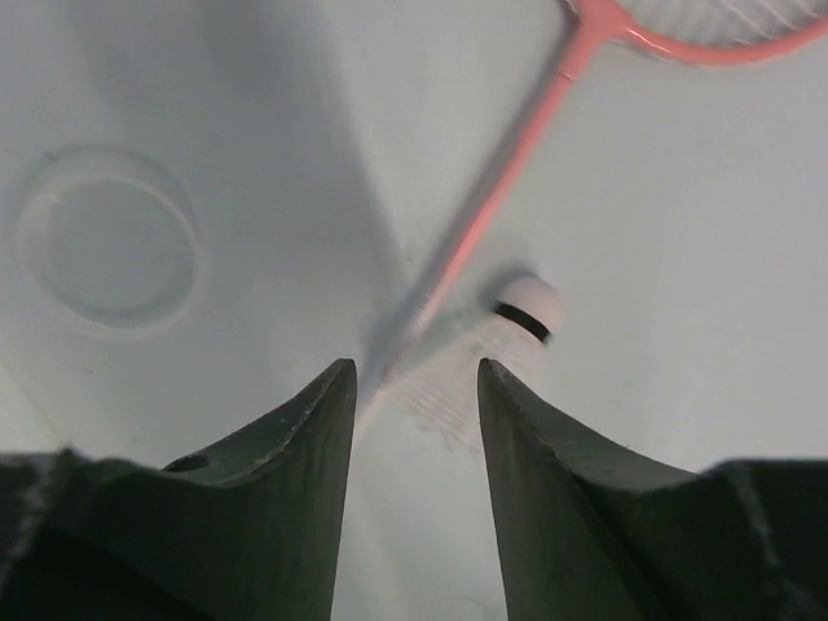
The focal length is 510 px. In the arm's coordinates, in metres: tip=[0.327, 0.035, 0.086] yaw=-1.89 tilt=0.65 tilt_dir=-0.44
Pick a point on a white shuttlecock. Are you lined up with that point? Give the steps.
White shuttlecock: at (435, 391)
Spot straight below the gripper: (401, 311)
Gap right in the image ≈ 0.015 m
Gap up in the image ≈ -0.038 m
Image right, in the arm's axes = (cos(yaw), sin(yaw)) = (cos(-1.89), sin(-1.89)) = (-0.314, -0.949)
Image up, in the arm's axes = (-sin(yaw), cos(yaw)) = (0.949, -0.314)
Move = gap right * image right + gap up * image up = 0.015 * (-0.314, -0.949) + (-0.038) * (0.949, -0.314) = (-0.041, -0.002) m
Goal = tip + move = (0.327, 0.035) + (-0.041, -0.002) = (0.286, 0.033) m
Distance to move = sqrt((-0.041)^2 + (-0.002)^2) = 0.041 m
Lined up (within 0.02 m)? 0.041 >= 0.02, so no
